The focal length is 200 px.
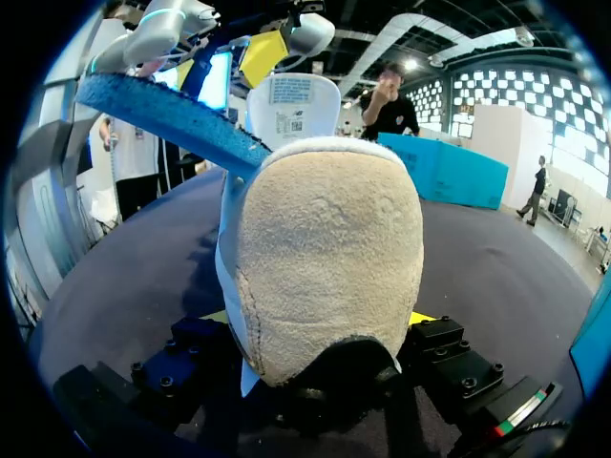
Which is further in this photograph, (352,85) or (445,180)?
(352,85)

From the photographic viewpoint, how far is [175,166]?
213.8cm

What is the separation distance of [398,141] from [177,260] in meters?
0.58

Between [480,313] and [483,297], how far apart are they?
2.7 cm

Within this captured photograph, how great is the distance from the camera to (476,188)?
0.38 metres

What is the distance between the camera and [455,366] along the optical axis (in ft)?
0.15

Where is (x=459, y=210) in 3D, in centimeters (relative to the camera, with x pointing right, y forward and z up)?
(31.2, 36.5, 5.4)

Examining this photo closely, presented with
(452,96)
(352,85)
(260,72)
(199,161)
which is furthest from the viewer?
(352,85)

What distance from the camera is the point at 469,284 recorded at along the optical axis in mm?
166

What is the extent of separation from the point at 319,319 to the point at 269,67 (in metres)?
0.14

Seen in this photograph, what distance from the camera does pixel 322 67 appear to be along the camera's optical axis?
5070mm

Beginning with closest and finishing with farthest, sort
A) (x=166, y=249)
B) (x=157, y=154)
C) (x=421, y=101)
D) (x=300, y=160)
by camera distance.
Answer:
1. (x=300, y=160)
2. (x=166, y=249)
3. (x=157, y=154)
4. (x=421, y=101)

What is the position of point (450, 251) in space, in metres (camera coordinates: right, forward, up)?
(0.171, 0.222, -0.022)

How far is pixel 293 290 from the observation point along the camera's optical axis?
52mm

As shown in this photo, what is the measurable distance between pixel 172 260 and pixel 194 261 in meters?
0.03

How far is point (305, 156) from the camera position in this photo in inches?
1.93

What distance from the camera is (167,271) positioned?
0.539 ft

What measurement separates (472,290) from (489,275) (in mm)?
53

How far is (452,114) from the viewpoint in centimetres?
436.6

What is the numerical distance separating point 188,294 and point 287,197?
6.09 inches

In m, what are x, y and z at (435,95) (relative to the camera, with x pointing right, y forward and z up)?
(3.676, 4.396, 4.370)

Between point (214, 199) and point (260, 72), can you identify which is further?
point (214, 199)
